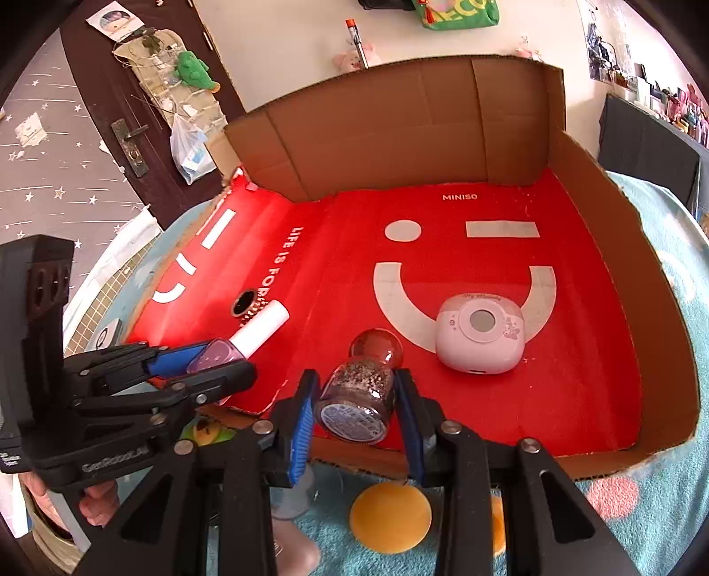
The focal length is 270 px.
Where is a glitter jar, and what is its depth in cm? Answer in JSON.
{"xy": [355, 405], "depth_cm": 9.2}
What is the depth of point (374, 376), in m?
0.103
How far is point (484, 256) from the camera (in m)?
0.189
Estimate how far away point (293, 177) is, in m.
0.293
